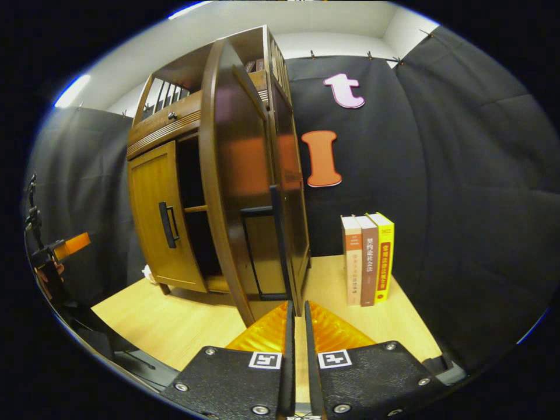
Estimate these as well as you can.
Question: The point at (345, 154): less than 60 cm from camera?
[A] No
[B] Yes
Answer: A

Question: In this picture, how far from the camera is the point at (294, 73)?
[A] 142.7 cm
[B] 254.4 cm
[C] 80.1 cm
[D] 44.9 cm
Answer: C

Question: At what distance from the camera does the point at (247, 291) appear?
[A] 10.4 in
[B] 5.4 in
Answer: B

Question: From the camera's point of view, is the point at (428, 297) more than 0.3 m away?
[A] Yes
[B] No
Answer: A

